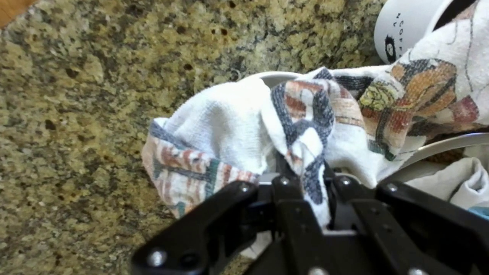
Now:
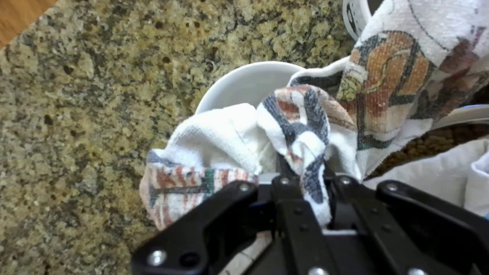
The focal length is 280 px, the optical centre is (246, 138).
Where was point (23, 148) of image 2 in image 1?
[22, 152]
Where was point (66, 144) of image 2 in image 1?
[73, 148]
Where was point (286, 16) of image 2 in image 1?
[318, 29]
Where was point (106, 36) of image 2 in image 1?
[118, 38]
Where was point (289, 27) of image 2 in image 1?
[319, 40]
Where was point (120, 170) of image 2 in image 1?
[135, 172]
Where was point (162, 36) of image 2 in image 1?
[185, 42]
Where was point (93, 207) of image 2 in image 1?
[105, 204]
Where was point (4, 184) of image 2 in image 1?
[1, 188]
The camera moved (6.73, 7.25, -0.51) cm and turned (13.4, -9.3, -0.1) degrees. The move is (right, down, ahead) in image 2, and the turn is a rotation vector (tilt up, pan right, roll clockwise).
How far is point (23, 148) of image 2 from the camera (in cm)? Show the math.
In image 1: (22, 152)
Lens distortion: small
Corrected for the turn = (22, 152) rotated by (-13.4, 9.3, 0.1) degrees = (82, 214)
Disparity in y = 214 - 148 = 66 px
Pixels from centre = 214 - 138 = 76 px
Depth = (focal length * move down - pixels from centre * move ahead) / disparity = (280 * 7.25 - 76 * (-0.51)) / 66 = (2030 - (-38.76)) / 66 = 2068.76 / 66 = 31.3 cm
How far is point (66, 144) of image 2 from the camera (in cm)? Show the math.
In image 1: (73, 148)
Lens distortion: small
Corrected for the turn = (73, 148) rotated by (-13.4, 9.3, 0.1) degrees = (126, 212)
Disparity in y = 212 - 144 = 68 px
Pixels from centre = 212 - 138 = 74 px
Depth = (focal length * move down - pixels from centre * move ahead) / disparity = (280 * 7.25 - 74 * (-0.51)) / 68 = (2030 - (-37.74)) / 68 = 2067.74 / 68 = 30.4 cm
